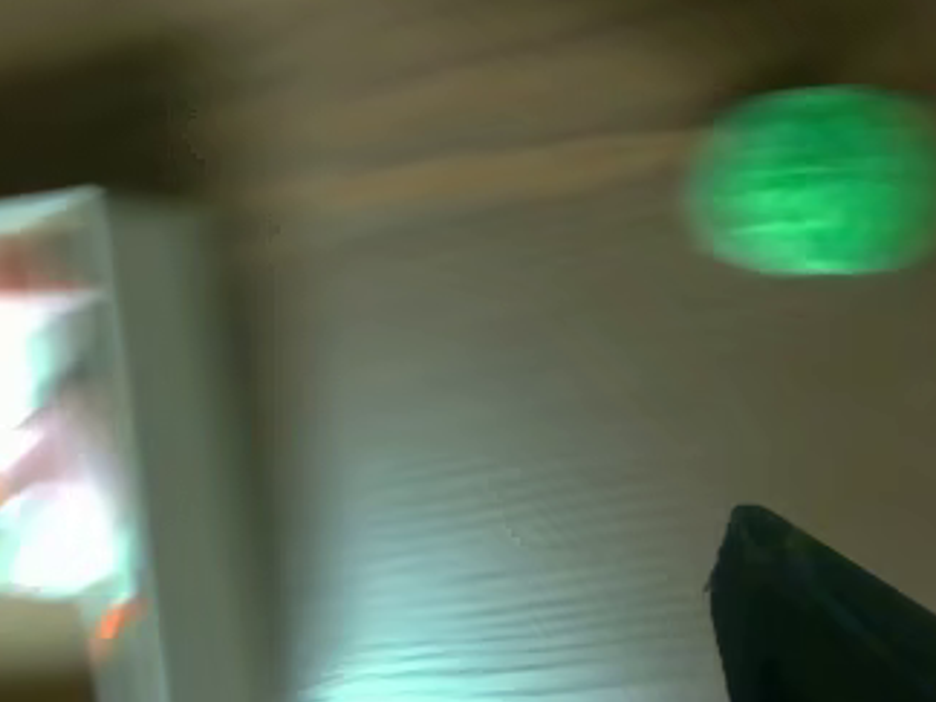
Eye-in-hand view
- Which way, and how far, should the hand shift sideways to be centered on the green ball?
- right: 13.0 centimeters
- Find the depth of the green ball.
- 24.8 centimeters
